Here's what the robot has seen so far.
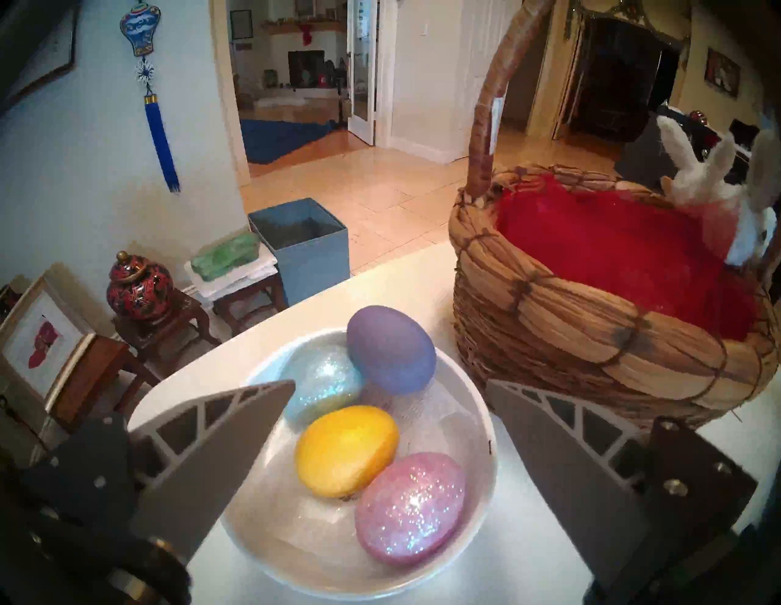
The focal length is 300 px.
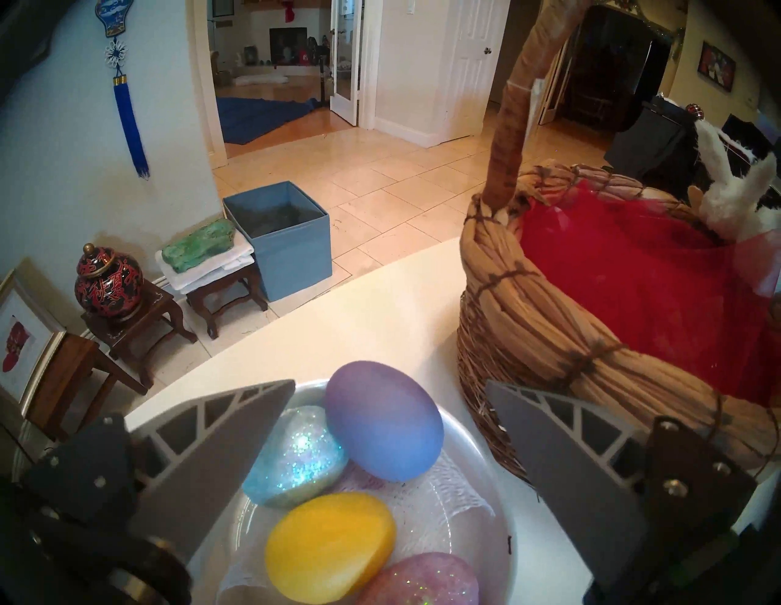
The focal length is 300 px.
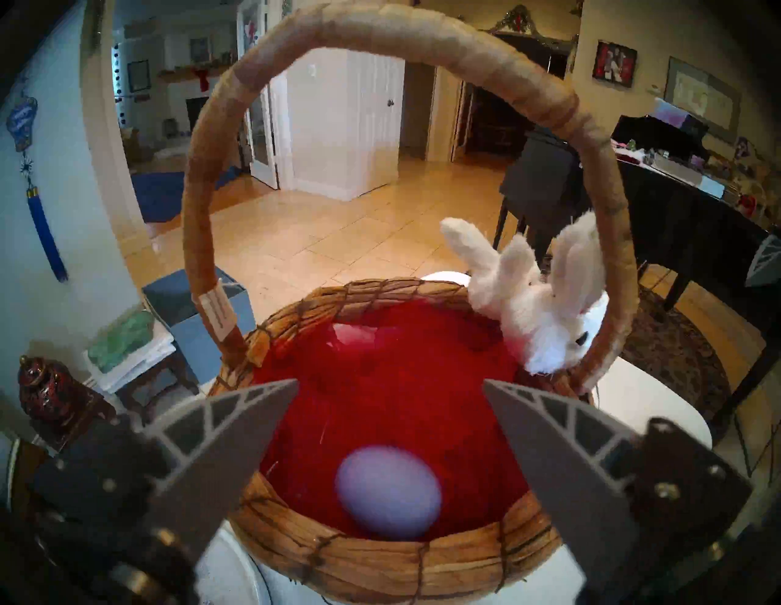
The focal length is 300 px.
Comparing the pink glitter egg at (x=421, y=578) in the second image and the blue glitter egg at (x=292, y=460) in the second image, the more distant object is the blue glitter egg.
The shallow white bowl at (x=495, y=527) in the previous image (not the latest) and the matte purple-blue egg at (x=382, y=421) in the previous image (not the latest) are 6.7 cm apart.
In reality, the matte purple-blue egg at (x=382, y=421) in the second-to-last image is 5.2 cm wide.
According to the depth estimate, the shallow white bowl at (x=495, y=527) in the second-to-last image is 10.9 cm from the camera.
